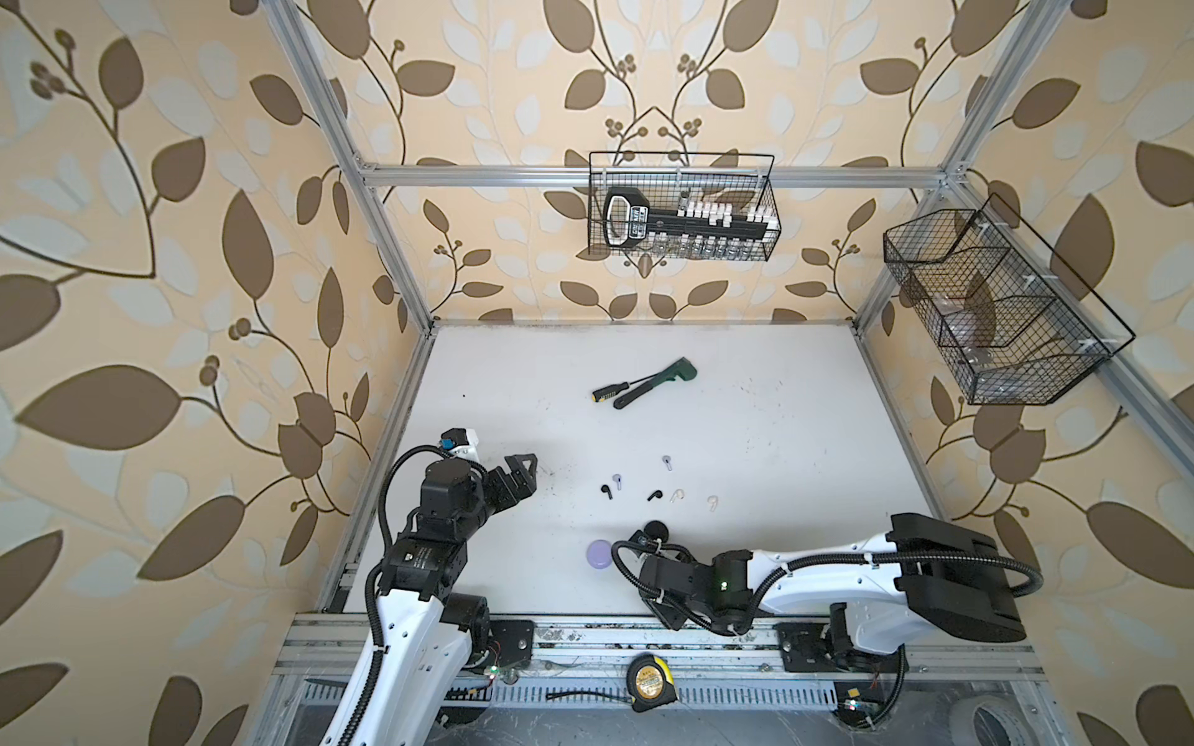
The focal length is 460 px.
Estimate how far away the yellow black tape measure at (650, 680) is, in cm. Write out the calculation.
Opposite edges: (626, 686), (674, 674)
True span ≈ 7.4 cm
Apparent span = √((674 - 626)² + (686 - 674)²) = 49 px
Distance = focal length × true span / apparent span = 460 × 7.4 / 49 = 69.5 cm
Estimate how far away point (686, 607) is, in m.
0.609
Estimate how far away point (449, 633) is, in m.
0.628
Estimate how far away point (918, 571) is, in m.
0.470
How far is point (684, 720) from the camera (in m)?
0.693
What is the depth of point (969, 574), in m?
0.451
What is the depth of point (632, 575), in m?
0.598
